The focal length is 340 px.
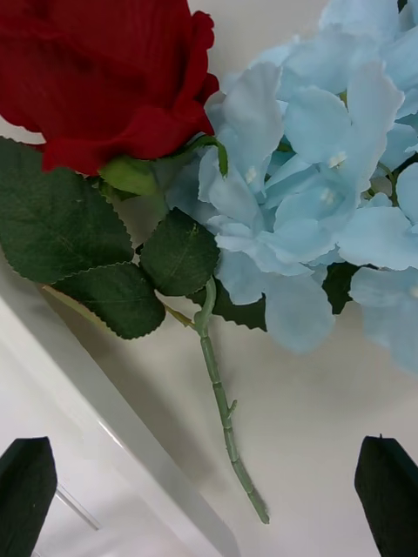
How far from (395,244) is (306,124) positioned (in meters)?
0.046

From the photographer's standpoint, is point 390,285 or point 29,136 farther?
point 29,136

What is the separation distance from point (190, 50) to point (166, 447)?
0.209m

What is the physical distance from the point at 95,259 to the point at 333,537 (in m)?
0.271

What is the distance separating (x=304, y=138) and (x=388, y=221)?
0.123 ft

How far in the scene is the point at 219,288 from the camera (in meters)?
0.158

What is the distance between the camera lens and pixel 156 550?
220 millimetres

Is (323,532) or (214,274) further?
(323,532)

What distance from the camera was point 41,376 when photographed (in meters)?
0.145

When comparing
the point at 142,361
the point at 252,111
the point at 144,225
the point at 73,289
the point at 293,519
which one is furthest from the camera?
the point at 293,519

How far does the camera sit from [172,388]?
0.660 ft

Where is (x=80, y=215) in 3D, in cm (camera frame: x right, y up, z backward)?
(-4.5, 2.3, -12.2)

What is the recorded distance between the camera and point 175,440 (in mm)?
213

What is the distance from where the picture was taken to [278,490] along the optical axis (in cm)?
23.3

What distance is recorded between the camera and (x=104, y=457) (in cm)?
16.2

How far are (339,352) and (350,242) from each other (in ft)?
0.397

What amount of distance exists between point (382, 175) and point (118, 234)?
0.112 m

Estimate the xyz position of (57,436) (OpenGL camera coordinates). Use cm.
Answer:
(-8.4, -8.9, -19.0)

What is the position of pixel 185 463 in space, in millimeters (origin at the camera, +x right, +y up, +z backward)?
(-14, -120, -219)

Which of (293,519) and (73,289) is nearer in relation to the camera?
(73,289)

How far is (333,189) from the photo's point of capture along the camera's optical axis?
4.51 inches

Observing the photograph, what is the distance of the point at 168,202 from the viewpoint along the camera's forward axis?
0.159m

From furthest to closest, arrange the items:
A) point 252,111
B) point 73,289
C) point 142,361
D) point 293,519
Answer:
point 293,519, point 142,361, point 73,289, point 252,111
